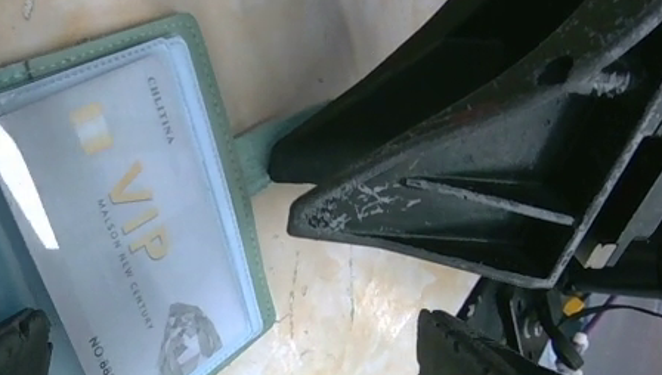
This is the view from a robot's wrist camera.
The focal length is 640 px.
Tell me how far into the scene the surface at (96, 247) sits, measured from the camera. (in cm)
The depth is 15 cm.

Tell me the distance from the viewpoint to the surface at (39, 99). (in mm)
That's 144 mm.

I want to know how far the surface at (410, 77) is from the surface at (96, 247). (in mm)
Around 109 mm.

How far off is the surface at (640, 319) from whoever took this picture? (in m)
The surface at (640, 319) sits about 0.68 m away.

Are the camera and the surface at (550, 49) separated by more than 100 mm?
yes

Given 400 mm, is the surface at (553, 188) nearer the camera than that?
yes

